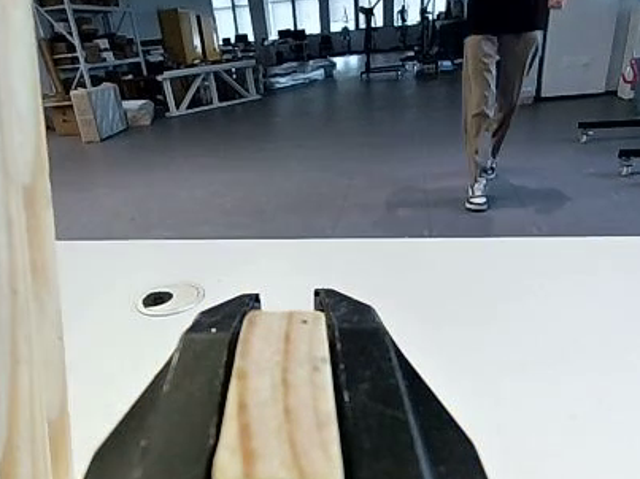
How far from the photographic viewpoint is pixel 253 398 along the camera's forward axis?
0.062 meters

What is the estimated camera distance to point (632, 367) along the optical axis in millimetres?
302

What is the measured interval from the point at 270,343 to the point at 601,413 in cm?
26.4

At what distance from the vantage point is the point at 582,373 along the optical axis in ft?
0.977

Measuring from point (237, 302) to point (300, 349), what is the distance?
0.019 m

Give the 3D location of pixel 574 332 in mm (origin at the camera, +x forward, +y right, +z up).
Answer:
(337, 169, -63)

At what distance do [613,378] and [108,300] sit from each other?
38.2 cm

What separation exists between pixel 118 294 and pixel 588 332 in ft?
1.225

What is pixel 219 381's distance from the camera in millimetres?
64

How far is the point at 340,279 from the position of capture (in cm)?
42.3

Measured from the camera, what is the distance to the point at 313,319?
0.077 m

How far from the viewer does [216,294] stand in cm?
41.4

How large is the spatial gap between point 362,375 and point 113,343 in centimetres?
33.5

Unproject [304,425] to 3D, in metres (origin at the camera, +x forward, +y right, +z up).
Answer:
(0.059, -0.002, -0.024)

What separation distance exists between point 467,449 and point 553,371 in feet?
0.903

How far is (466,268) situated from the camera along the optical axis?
42.6 cm

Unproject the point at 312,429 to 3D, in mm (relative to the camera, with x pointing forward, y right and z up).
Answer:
(59, -1, -24)

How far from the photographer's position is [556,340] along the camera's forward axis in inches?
12.94
